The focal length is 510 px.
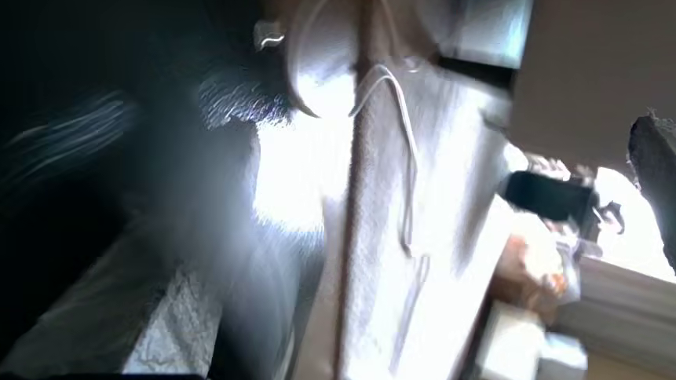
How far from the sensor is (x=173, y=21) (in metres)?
0.240

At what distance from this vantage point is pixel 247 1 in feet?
0.908

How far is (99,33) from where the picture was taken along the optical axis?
210 mm

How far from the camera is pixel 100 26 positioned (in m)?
0.210

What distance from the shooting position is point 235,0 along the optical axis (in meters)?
0.269

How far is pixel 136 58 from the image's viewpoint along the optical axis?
0.753 ft

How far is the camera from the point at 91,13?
8.08 inches

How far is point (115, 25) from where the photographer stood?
21.5cm

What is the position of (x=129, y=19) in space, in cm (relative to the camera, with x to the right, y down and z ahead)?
(-8.7, -7.2, 22.0)

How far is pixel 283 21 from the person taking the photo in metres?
0.307
